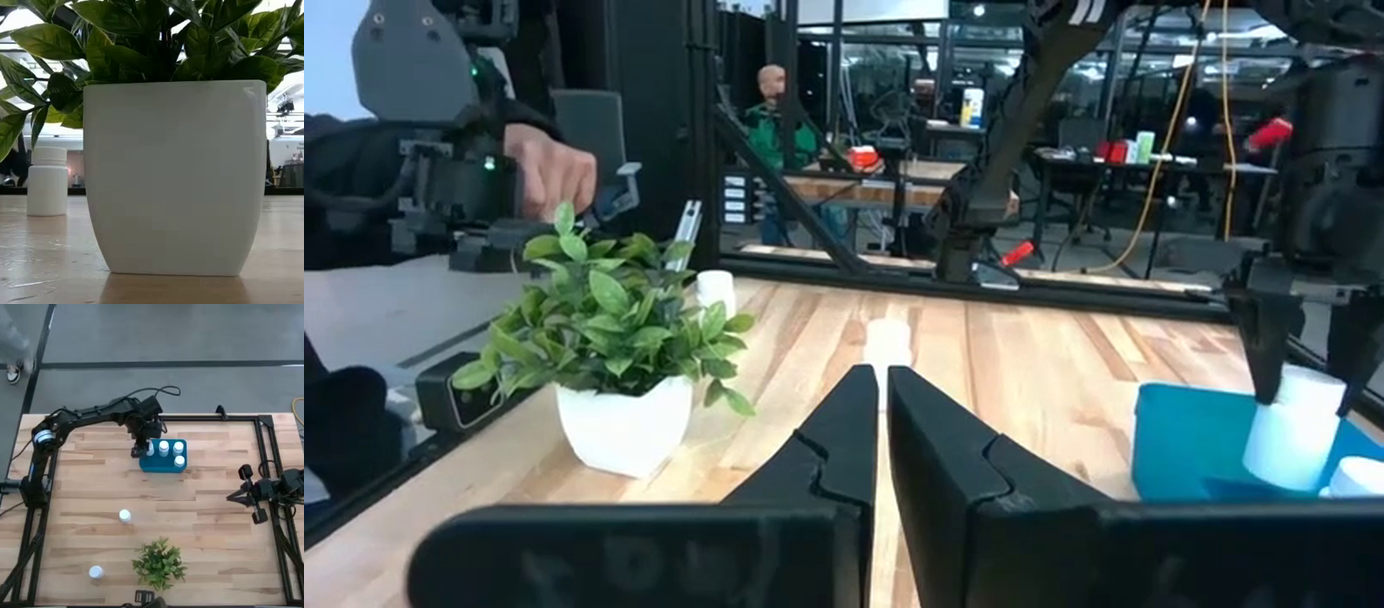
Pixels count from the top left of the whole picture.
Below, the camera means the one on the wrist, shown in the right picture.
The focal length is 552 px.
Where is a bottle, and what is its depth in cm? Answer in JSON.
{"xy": [1295, 421], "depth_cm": 33.6}
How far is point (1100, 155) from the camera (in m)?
3.52
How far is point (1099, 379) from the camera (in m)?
0.54
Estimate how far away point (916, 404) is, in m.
0.09
